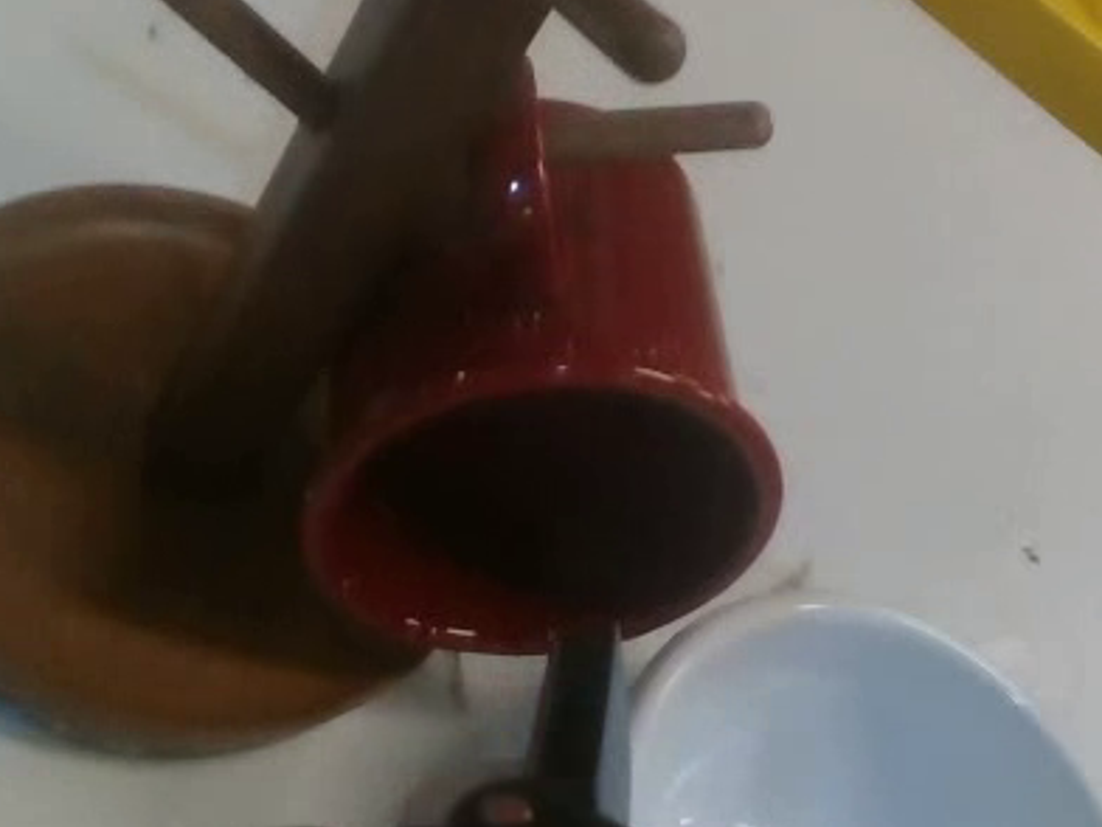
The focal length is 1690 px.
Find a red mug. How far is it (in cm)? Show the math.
Pixel: (546, 468)
Endpoints: (430, 642), (699, 227)
Size in the image = sqrt((699 - 430)**2 + (642 - 227)**2) = 495 px
Real size ~ 10.9 cm
Distance from the camera = focal length * real size / size in the image = 1690 * 10.9 / 495 = 37.2 cm
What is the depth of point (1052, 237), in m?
0.671
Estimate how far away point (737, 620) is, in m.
0.404
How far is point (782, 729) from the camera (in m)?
0.422
